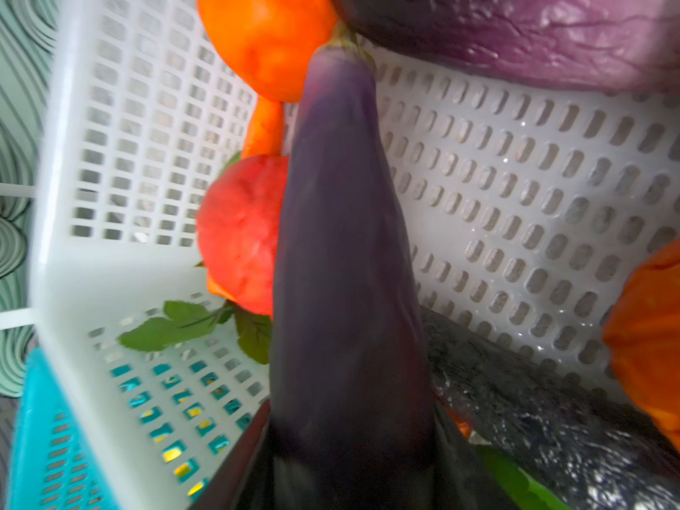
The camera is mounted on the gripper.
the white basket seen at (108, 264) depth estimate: 7.2 in
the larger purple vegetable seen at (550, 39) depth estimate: 3.7 in
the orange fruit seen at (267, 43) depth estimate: 5.1 in
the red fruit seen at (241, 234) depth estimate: 4.4 in
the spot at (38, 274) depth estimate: 6.6 in
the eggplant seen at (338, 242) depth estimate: 3.0 in
